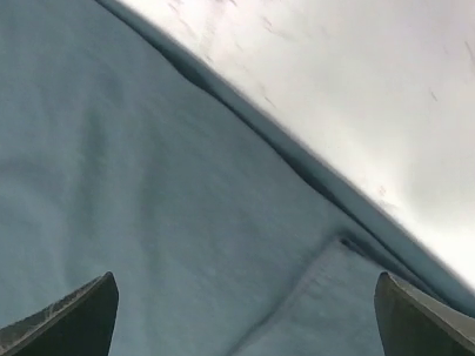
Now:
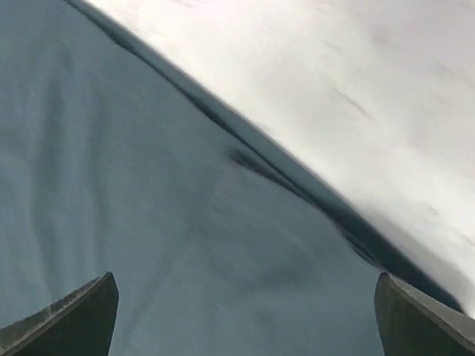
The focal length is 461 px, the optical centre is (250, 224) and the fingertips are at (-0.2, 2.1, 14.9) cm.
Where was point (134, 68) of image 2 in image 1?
[206, 110]
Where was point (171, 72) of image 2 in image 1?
[257, 119]
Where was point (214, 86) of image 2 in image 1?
[317, 144]
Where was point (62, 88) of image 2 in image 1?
[105, 123]
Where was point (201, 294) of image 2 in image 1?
out of view
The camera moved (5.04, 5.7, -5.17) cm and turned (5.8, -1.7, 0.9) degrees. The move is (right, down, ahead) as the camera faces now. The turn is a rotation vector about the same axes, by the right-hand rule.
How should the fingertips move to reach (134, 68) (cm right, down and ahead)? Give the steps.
Same point in image 1: (206, 110)
Lens distortion: small
Without the rotation = (206, 110) rotated by (-5.8, 1.7, -0.9) degrees = (219, 159)
Shift in y = 159 - 68 = 91 px
Pixels from centre = 159 - 224 = -65 px
Depth = (focal length · move down - pixels from centre · move ahead) / shift = (461 · 5.7 - (-65) · (-5.17)) / 91 = (2627.7 - 336.05) / 91 = 2291.65 / 91 = 25.2 cm
Right of the camera = (x - centre x) · depth / focal length = (134 - 250) · 25.2 / 461 = -6.3 cm
Down from the camera = (y - centre y) · depth / focal length = (68 - 224) · 25.2 / 461 = -8.5 cm
From the fingertips = (right, down, depth) - fingertips = (-6.3, -8.5, 25.2) - (-0.2, 2.1, 14.9) = (-6.1, -10.6, 10.3) cm
Would the fingertips close on that exact spot? no
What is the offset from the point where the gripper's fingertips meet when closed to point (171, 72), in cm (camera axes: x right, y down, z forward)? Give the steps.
Same point in image 1: (257, 119)
Lens distortion: small
Without the rotation = (257, 119) rotated by (-5.8, 1.7, -0.9) degrees = (269, 167)
Shift in x = 269 - 171 = 98 px
Pixels from centre = 269 - 250 = 19 px
Depth = (focal length · move right - pixels from centre · move ahead) / shift = (461 · 5.04 - 19 · (-5.17)) / 98 = (2323.44 - (-98.23)) / 98 = 2421.67 / 98 = 24.7 cm
Right of the camera = (x - centre x) · depth / focal length = (171 - 250) · 24.7 / 461 = -4.2 cm
Down from the camera = (y - centre y) · depth / focal length = (72 - 224) · 24.7 / 461 = -8.1 cm
From the fingertips = (right, down, depth) - fingertips = (-4.2, -8.1, 24.7) - (-0.2, 2.1, 14.9) = (-4.0, -10.2, 9.8) cm
Would the fingertips close on that exact spot? no
